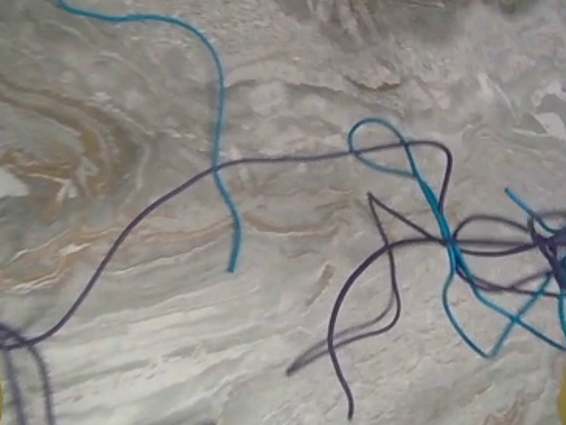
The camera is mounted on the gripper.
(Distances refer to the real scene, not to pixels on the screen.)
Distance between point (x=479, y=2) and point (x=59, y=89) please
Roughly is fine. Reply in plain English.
Somewhere around 30 centimeters.

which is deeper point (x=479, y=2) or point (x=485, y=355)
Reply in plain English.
Point (x=479, y=2) is further.

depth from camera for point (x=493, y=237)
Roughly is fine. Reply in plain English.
Its depth is about 36 centimeters.

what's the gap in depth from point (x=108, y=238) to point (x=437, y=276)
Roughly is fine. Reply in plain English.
Point (x=437, y=276) sits 9 centimeters further back.

